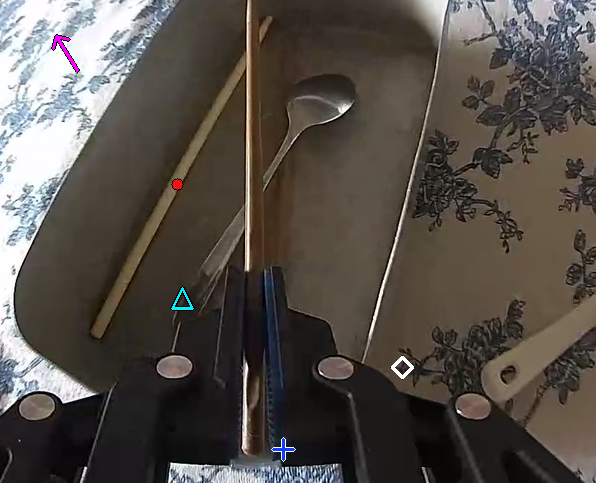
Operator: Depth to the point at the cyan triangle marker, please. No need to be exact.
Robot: Maybe 180 mm.
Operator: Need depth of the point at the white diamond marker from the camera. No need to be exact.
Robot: The point at the white diamond marker sits about 158 mm away.
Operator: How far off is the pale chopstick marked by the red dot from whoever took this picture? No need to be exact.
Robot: Roughly 199 mm from the viewpoint.
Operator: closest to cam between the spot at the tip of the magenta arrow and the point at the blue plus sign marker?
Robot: The point at the blue plus sign marker is closer to the camera.
